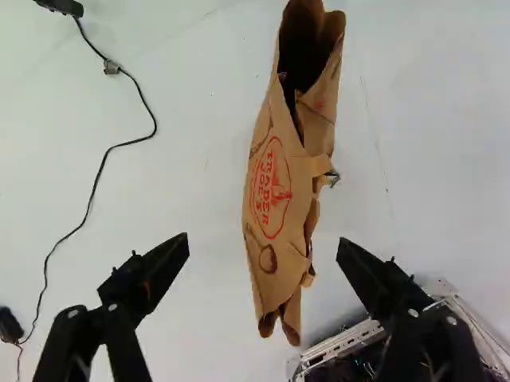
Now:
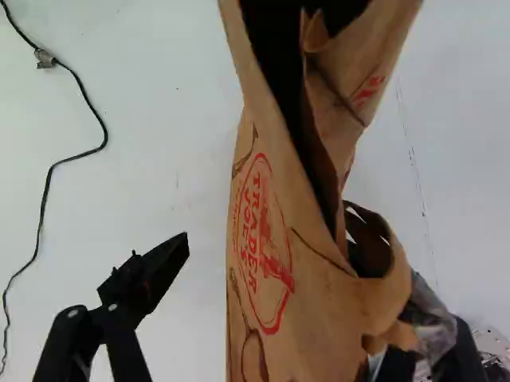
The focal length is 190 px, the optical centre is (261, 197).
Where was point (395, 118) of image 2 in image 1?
[365, 119]
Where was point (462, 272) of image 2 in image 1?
[419, 235]
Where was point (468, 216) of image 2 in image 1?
[420, 191]
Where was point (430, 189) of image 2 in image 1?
[391, 170]
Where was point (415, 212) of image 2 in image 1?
[381, 187]
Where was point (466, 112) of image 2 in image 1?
[415, 115]
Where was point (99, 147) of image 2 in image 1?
[149, 135]
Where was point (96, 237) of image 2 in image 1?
[139, 206]
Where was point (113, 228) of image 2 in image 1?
[153, 198]
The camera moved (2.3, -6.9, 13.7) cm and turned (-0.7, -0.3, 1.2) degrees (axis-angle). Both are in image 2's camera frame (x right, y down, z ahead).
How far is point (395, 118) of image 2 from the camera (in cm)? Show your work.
Same point in image 1: (365, 119)
Lens distortion: small
Corrected for the turn = (365, 119) rotated by (0.7, 0.3, -1.2) degrees = (365, 114)
Shift in x = 365 − 395 = -30 px
Pixels from centre = 365 − 261 = 104 px
Depth = (focal length × move right − pixels from centre × move ahead) ÷ shift = (190 × 2.3 − 104 × 13.7) ÷ (-30) = (437 − 1424.8) ÷ (-30) = -987.8 ÷ (-30) = 32.9 cm
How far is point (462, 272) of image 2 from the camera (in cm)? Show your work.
Same point in image 1: (419, 235)
Lens distortion: too large to triangulate
Depth ≈ 38.8 cm
